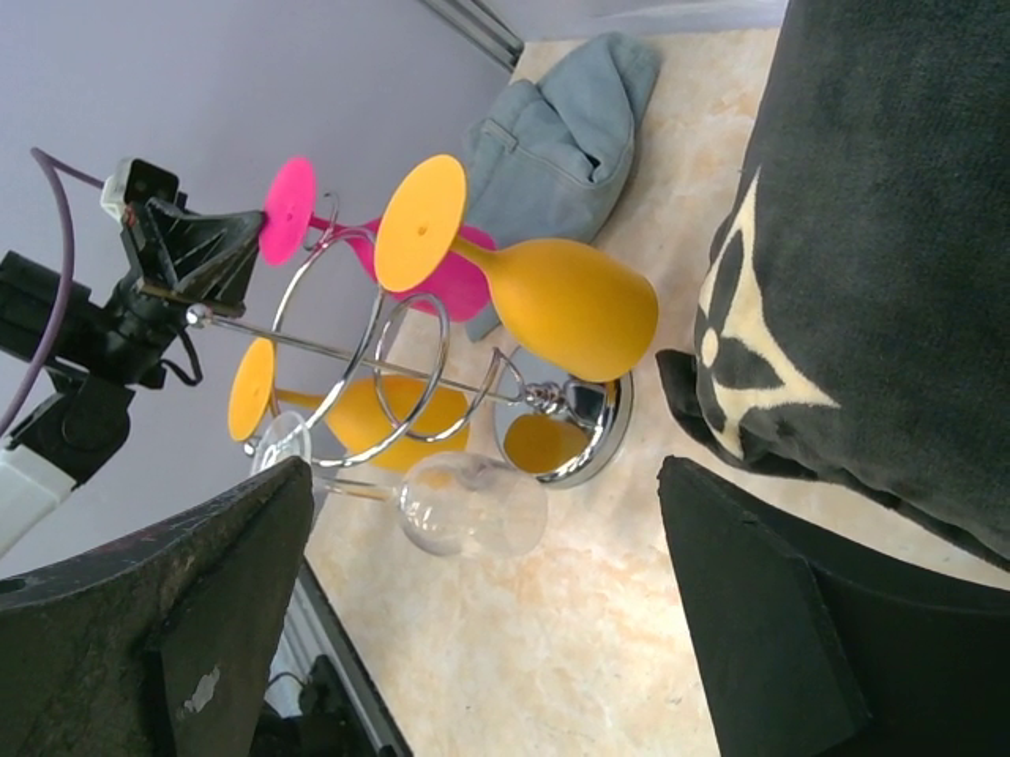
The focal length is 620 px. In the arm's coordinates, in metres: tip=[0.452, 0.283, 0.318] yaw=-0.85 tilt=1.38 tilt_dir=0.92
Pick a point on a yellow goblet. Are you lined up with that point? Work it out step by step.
Yellow goblet: pixel (570, 303)
Spot straight below the gripper: (867, 575)
Gap right in the picture ≈ -0.085 m
Gap up in the picture ≈ 0.148 m
Picture right, in the arm's axes = (cos(yaw), sin(yaw)) = (cos(-0.85), sin(-0.85)) = (0.660, -0.751)
Picture up, in the arm's axes = (-sin(yaw), cos(yaw)) = (0.751, 0.660)
Move = gap right × picture right + gap up × picture up = -0.085 × (0.660, -0.751) + 0.148 × (0.751, 0.660) = (0.055, 0.162) m
Target = tip + move = (0.452, 0.283) + (0.055, 0.162) = (0.507, 0.445) m
Distance to move = √(0.055² + 0.162²) = 0.171 m
Lined up (within 0.02 m)? 0.171 ≥ 0.02, so no
